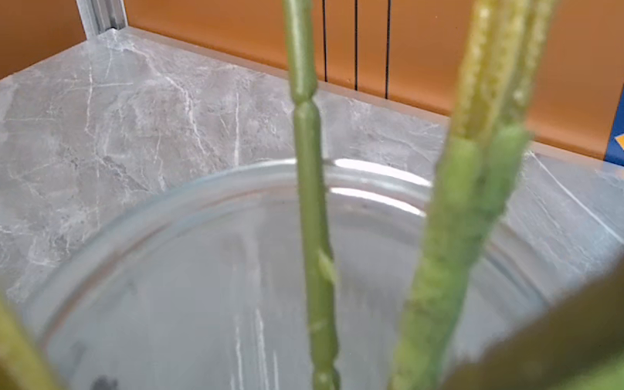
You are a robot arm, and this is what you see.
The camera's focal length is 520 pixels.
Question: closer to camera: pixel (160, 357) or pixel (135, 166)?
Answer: Pixel (160, 357).

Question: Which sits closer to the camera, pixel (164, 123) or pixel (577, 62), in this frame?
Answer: Pixel (577, 62).

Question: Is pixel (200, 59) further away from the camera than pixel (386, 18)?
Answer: Yes.

